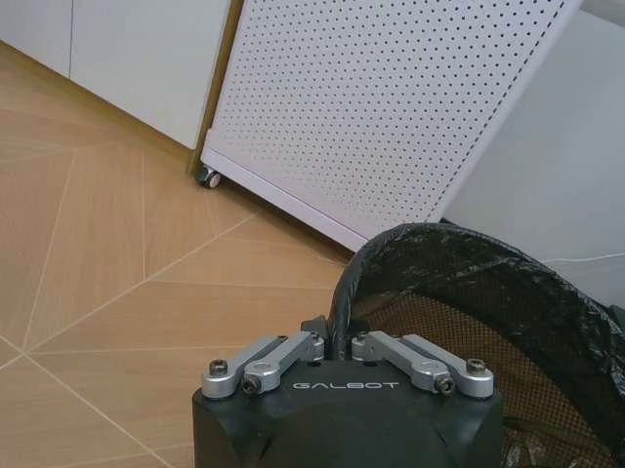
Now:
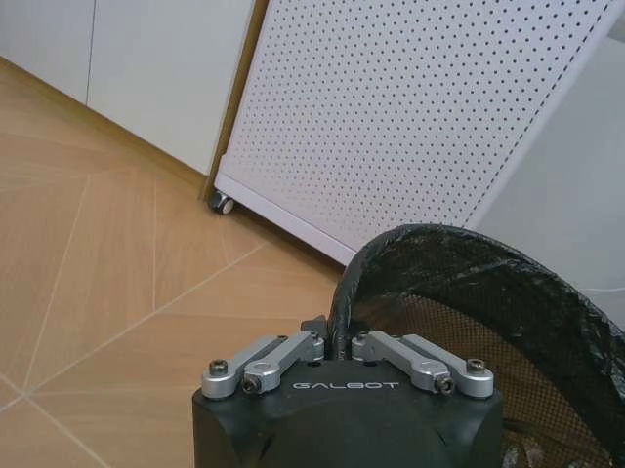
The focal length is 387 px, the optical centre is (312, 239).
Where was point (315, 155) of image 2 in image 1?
[299, 129]
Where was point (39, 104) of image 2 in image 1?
[21, 78]
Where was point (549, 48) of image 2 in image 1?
[521, 24]
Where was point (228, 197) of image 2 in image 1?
[214, 171]
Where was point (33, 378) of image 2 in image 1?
[33, 338]
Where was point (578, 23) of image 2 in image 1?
[548, 0]
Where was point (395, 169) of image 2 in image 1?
[375, 142]
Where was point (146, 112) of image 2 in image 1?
[131, 86]
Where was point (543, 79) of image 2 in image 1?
[515, 55]
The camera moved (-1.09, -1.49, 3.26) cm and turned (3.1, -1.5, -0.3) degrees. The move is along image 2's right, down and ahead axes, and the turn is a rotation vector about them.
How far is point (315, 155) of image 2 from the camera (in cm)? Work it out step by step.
Match in image 1: (299, 129)
Lens distortion: small
With the camera's turn undone = (299, 129) rotated by (-3.1, 1.5, 0.3) degrees = (310, 151)
Shift in x = 310 - 315 = -5 px, too small to triangulate
Depth by eye ≈ 78.1 cm
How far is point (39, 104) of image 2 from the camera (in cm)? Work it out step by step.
Match in image 1: (21, 78)
Lens distortion: small
With the camera's turn undone = (21, 78) rotated by (-3.1, 1.5, 0.3) degrees = (43, 103)
Shift in x = 43 - 39 = 4 px, too small to triangulate
Depth by eye ≈ 104.5 cm
